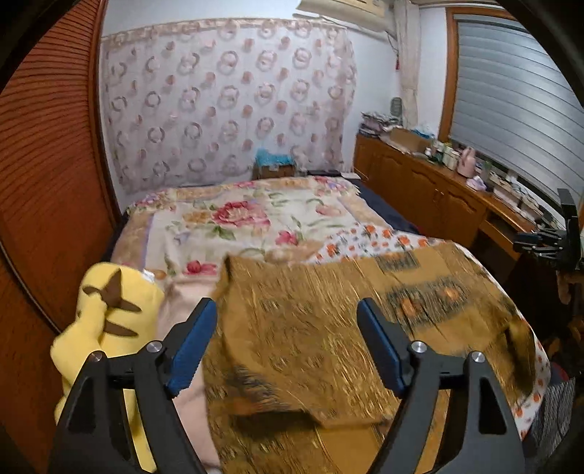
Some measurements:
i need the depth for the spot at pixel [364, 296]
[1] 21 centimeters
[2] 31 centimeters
2
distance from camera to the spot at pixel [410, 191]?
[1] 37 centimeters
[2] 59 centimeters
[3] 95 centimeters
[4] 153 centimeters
4
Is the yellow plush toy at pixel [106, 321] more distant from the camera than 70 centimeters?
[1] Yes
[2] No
2
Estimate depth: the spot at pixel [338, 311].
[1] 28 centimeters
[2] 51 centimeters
1
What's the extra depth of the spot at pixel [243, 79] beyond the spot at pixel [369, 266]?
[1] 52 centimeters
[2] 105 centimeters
2
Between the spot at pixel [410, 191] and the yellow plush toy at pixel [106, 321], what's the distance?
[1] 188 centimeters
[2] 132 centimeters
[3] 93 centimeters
1
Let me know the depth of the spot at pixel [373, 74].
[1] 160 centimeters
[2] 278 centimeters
1
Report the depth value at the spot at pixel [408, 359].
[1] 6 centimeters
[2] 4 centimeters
1
